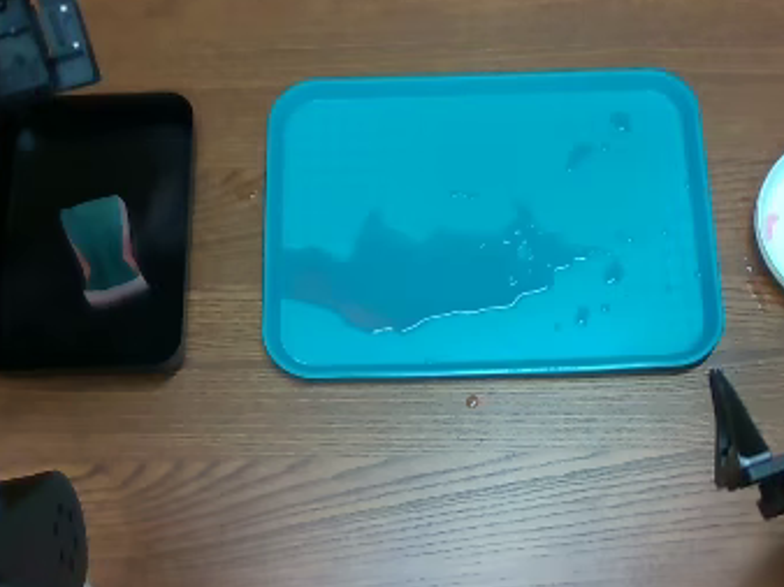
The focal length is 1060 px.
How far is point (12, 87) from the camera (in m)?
0.58
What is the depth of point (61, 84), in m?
0.60
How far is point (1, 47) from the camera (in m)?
0.57
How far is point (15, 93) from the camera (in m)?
0.58
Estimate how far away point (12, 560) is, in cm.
43.3
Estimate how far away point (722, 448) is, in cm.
71.5
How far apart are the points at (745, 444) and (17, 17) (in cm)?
49.6
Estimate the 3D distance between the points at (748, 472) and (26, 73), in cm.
48.3
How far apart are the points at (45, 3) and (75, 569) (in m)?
0.32
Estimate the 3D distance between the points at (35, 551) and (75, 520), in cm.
5.8
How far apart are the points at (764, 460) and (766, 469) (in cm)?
0.6
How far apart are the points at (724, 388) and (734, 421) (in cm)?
2.7
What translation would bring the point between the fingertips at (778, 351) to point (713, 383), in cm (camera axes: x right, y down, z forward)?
-4.6, 2.2, -0.7
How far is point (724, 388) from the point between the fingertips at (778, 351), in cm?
5.4
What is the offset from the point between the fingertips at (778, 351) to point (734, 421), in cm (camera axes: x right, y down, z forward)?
-4.2, 4.3, -4.2
